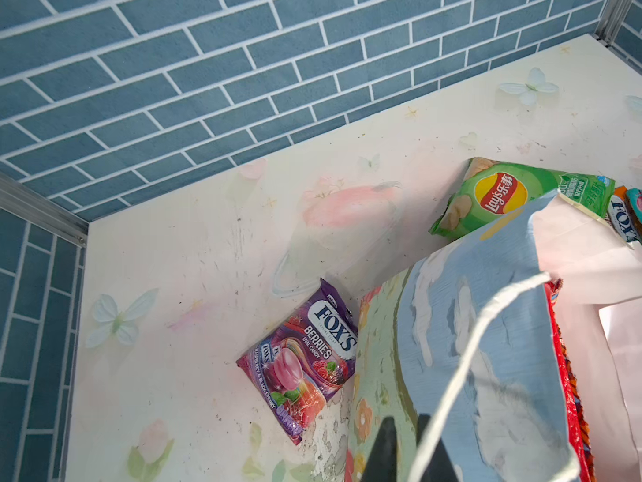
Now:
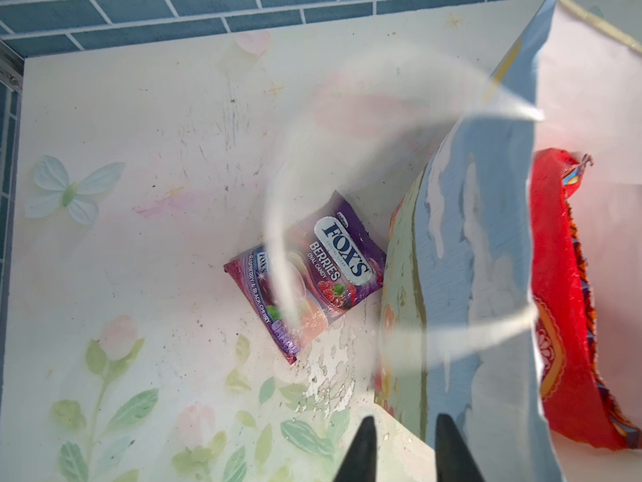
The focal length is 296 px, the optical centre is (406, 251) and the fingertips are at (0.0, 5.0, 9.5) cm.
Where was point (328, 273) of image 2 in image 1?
[321, 352]
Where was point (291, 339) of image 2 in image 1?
[294, 420]
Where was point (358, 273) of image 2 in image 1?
[347, 347]
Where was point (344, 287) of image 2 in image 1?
[336, 363]
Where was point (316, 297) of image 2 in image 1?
[312, 377]
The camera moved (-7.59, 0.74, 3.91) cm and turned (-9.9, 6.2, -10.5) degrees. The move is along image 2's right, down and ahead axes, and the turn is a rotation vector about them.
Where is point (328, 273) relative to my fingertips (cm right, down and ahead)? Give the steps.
Same point in image 1: (321, 352)
Lens distortion: small
Corrected for the turn = (321, 352) rotated by (9.9, -6.2, 10.5) degrees = (277, 281)
Shift in x = 277 − 328 = -51 px
Pixels from centre = 277 − 406 = -129 px
Depth = (focal length × move right − pixels from centre × move ahead) / shift = (296 × (-7.59) − (-129) × 3.91) / (-51) = (-2246.64 − (-504.39)) / (-51) = -1742.25 / (-51) = 34.2 cm
Right of the camera ≈ -8.9 cm
Down from the camera ≈ 2.4 cm
From the fingertips = (right, down, depth) − fingertips = (-8.9, 2.4, 34.2) − (0.0, 5.0, 9.5) = (-8.9, -2.6, 24.7) cm
Between the fingers? no
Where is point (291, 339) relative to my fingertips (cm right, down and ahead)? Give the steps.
Same point in image 1: (294, 420)
Lens distortion: small
Corrected for the turn = (294, 420) rotated by (9.9, -6.2, 10.5) degrees = (241, 340)
Shift in x = 241 − 291 = -50 px
Pixels from centre = 241 − 406 = -165 px
Depth = (focal length × move right − pixels from centre × move ahead) / shift = (296 × (-7.59) − (-165) × 3.91) / (-50) = (-2246.64 − (-645.15)) / (-50) = -1601.49 / (-50) = 32.0 cm
Right of the camera ≈ -12.3 cm
Down from the camera ≈ 8.8 cm
From the fingertips = (right, down, depth) − fingertips = (-12.3, 8.8, 32.0) − (0.0, 5.0, 9.5) = (-12.3, 3.8, 22.5) cm
Between the fingers? no
